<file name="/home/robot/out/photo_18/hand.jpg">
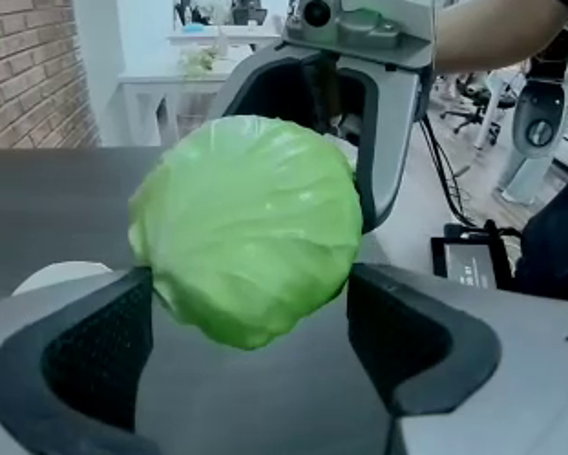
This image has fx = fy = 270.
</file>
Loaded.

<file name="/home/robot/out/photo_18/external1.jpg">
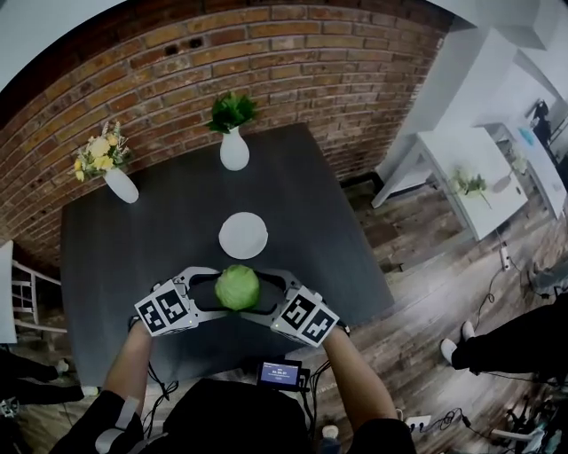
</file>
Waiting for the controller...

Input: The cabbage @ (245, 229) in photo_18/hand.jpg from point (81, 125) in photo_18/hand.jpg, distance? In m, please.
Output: approx. 1.286m
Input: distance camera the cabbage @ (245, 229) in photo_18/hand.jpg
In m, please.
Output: approx. 0.077m
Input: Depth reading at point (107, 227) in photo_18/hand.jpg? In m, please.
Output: approx. 0.363m
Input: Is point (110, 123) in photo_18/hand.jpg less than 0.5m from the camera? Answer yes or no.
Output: no
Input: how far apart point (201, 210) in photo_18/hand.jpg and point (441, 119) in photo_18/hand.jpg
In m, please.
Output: approx. 3.428m
